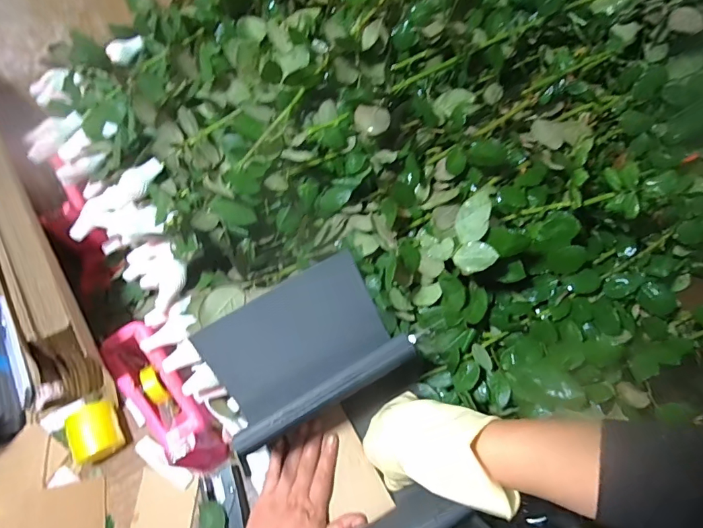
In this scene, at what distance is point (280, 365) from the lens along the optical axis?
54.9cm

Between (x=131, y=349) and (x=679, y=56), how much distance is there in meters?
0.970

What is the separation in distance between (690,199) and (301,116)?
0.594 meters

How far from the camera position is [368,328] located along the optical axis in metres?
0.558

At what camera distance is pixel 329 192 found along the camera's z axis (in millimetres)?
572

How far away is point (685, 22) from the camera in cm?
64.2

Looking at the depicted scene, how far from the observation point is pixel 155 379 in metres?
0.539

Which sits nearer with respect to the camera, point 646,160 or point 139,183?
point 139,183

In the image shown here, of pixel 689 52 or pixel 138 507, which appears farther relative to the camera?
pixel 689 52

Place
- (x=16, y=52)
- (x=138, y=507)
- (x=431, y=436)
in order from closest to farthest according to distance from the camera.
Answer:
1. (x=431, y=436)
2. (x=138, y=507)
3. (x=16, y=52)

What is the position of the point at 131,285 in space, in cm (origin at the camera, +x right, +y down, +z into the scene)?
(-33.6, 3.2, 64.5)

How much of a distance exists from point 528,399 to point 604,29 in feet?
1.946

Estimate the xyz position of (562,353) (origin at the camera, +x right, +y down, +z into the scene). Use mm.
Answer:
(273, 115, 547)

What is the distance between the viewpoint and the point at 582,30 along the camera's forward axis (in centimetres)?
74.6

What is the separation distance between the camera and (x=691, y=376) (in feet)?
4.346

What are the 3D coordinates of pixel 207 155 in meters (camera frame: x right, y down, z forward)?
(-0.199, -0.150, 0.585)

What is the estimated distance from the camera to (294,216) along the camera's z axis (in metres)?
0.586

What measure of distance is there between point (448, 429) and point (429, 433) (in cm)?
2.1

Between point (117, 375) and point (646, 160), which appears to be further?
point (646, 160)

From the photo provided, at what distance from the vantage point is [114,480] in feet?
1.925

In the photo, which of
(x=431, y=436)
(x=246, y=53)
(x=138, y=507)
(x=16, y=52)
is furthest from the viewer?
(x=16, y=52)

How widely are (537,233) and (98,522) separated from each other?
704 mm

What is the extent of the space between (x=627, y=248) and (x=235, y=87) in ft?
2.003
